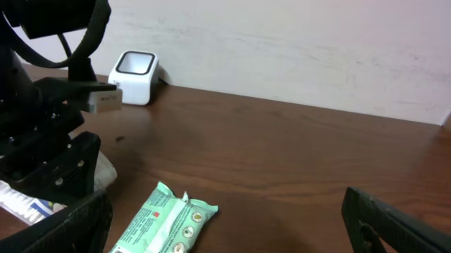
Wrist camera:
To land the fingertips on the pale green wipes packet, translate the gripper 0.05 metres to the left, 0.12 metres down and 0.10 metres forward.
